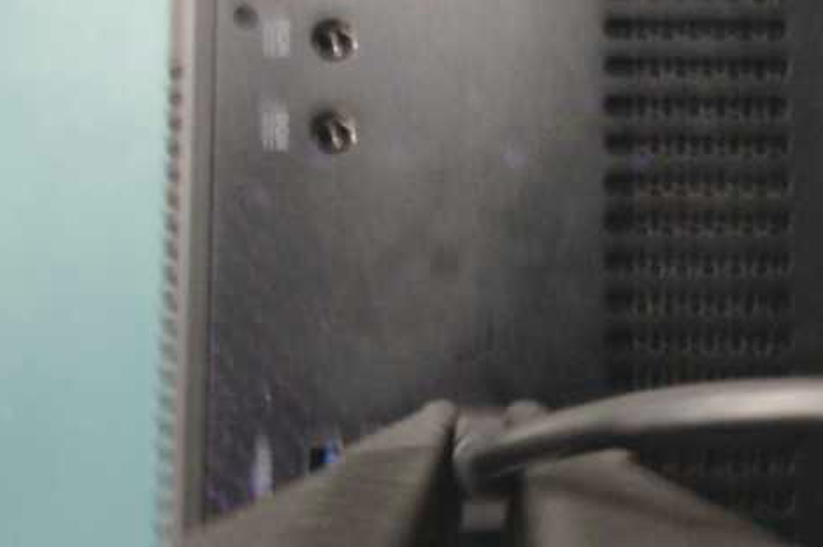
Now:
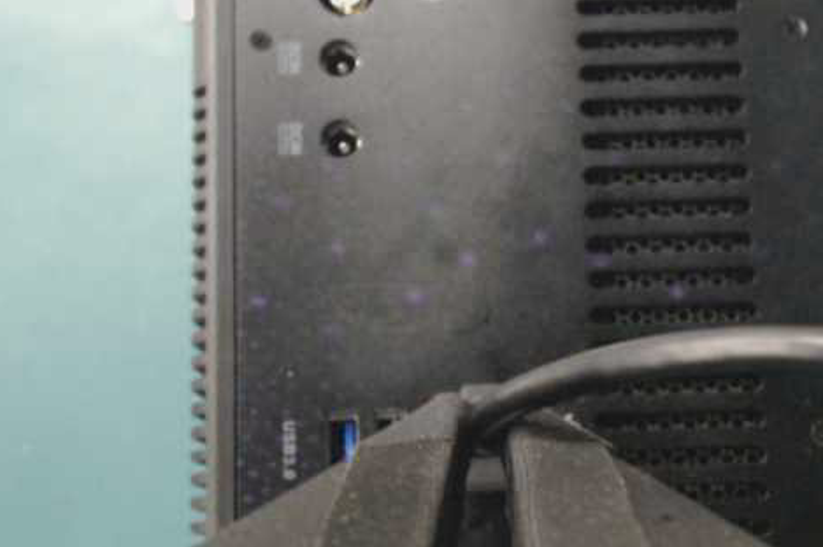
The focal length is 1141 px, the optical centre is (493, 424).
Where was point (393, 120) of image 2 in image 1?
[392, 112]
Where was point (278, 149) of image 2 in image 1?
[261, 142]
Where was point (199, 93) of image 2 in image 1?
[175, 74]
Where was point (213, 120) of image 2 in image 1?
[189, 106]
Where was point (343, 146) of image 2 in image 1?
[335, 141]
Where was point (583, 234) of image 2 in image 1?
[601, 248]
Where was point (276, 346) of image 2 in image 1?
[253, 363]
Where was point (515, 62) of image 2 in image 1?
[531, 50]
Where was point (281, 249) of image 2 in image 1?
[262, 255]
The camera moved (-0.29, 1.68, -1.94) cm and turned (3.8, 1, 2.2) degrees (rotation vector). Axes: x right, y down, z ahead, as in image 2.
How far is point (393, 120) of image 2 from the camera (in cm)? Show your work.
Match in image 1: (392, 112)
Lens distortion: small
With the camera's turn undone = (392, 112) rotated by (-3.8, -1, -2.2) degrees = (363, 196)
Shift in y = 196 − 120 = 76 px
Pixels from centre = 196 − 424 = -228 px
Depth = (focal length × move down − pixels from centre × move ahead) ÷ shift = (1141 × 1.68 − (-228) × (-1.94)) ÷ 76 = (1916.88 − 442.32) ÷ 76 = 1474.56 ÷ 76 = 19.4 cm
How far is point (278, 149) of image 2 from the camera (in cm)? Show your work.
Match in image 1: (261, 142)
Lens distortion: small
With the camera's turn undone = (261, 142) rotated by (-3.8, -1, -2.2) degrees = (234, 230)
Shift in y = 230 − 149 = 81 px
Pixels from centre = 230 − 424 = -194 px
Depth = (focal length × move down − pixels from centre × move ahead) ÷ shift = (1141 × 1.68 − (-194) × (-1.94)) ÷ 81 = (1916.88 − 376.36) ÷ 81 = 1540.52 ÷ 81 = 19.0 cm
